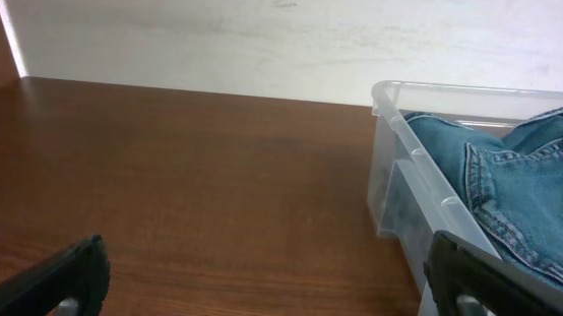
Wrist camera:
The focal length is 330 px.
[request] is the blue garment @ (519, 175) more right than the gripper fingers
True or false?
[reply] True
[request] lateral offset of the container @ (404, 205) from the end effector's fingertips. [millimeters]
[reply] My estimate is 123 millimeters to the right.
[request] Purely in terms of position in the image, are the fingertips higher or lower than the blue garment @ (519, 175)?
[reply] The fingertips are lower in the image.
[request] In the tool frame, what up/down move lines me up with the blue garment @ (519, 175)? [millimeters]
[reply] Go 76 millimeters down.
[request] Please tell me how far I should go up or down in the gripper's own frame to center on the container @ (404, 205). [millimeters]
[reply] Move 120 millimeters down.
